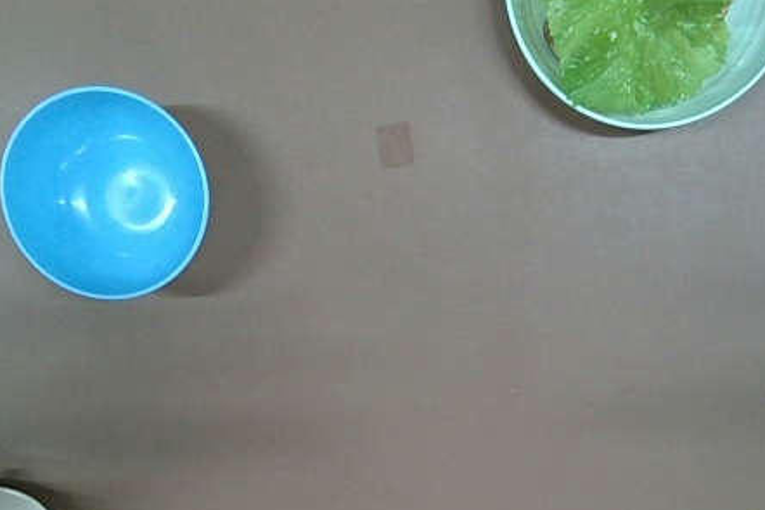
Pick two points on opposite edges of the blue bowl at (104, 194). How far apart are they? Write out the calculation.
Real size: about 13.4 cm
Edge pixels: (104, 87), (104, 298)
Apparent size = 298 - 87 = 211 px
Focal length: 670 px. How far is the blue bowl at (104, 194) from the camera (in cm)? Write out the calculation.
Depth = focal length * real size / apparent size = 670 * 13.4 / 211 = 42.5 cm
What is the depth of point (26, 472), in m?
0.523
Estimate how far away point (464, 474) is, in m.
0.524
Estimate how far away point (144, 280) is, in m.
0.455
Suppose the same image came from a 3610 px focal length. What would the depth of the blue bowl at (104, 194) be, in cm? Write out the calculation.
Depth = focal length * real size / apparent size = 3610 * 13.4 / 211 = 229.3 cm
